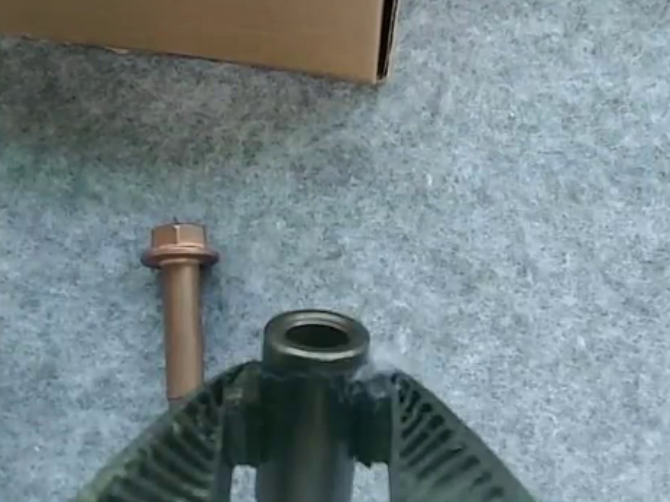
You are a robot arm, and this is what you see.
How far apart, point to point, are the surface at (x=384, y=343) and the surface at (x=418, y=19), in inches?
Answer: 4.1 in
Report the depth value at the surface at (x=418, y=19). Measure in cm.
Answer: 20.7 cm
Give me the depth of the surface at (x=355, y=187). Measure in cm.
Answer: 19.2 cm
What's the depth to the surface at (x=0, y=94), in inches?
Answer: 8.0 in
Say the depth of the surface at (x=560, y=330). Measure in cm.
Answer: 17.9 cm
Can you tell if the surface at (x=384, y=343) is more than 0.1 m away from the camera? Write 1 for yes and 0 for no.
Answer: 1
